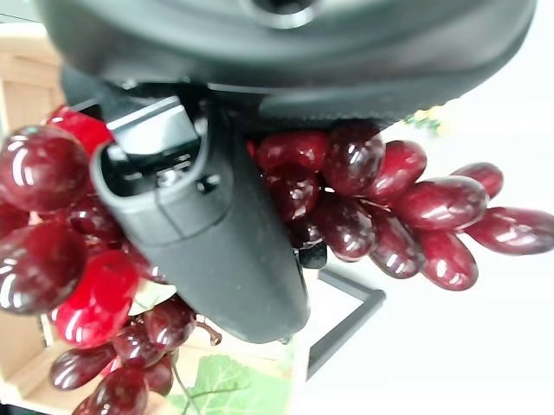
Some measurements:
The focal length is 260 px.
**Question:** From this vantage point, how far off is the spot at (41, 238)? (Unit: cm) Number only.
**Answer:** 6.7

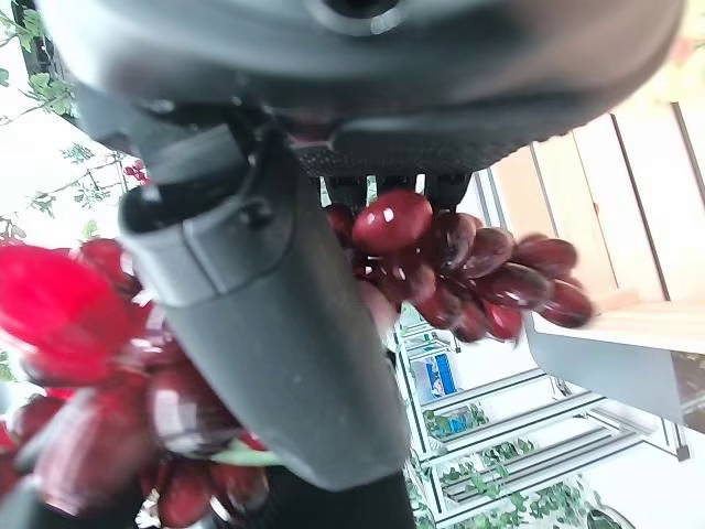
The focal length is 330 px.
**Question:** From this vantage point, how far off is the spot at (383, 149)? (Unit: cm) Number only.
**Answer:** 6.7

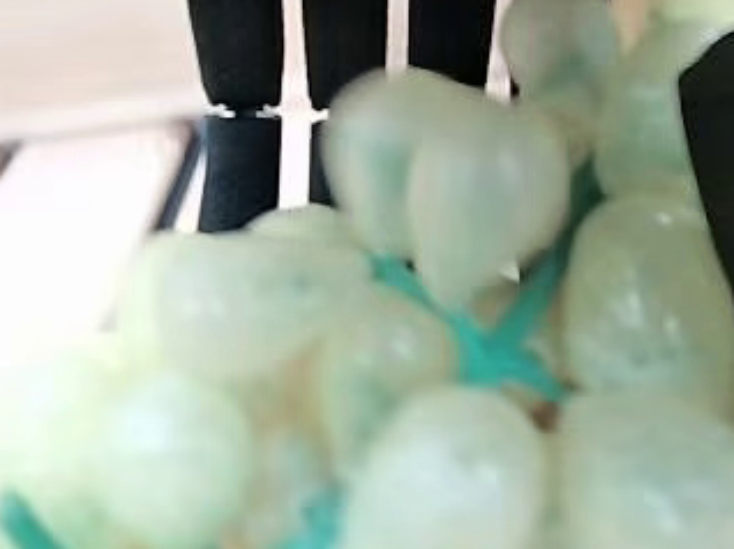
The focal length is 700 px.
**Question:** From this vantage point, how far off is the spot at (730, 236)? (Unit: cm) Number only.
**Answer:** 6.8

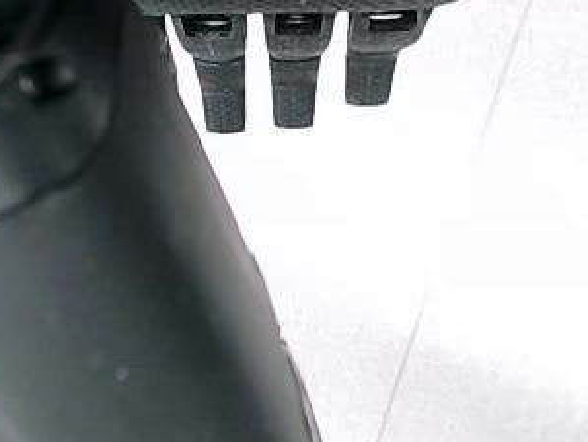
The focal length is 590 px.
**Question:** From this vantage point, how far off is the spot at (534, 139)? (Unit: cm) Number only.
**Answer:** 56.6

